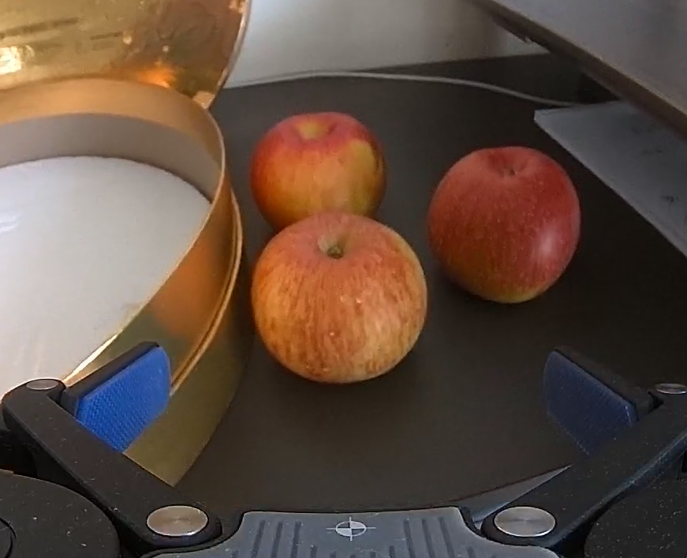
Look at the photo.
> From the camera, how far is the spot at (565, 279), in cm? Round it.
32 centimetres
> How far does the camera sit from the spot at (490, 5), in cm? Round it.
33 centimetres
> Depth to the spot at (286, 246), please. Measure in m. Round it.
0.25 metres
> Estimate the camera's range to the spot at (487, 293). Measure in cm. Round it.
29 centimetres
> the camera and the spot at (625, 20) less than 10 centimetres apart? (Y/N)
N
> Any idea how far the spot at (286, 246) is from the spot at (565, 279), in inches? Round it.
7 inches
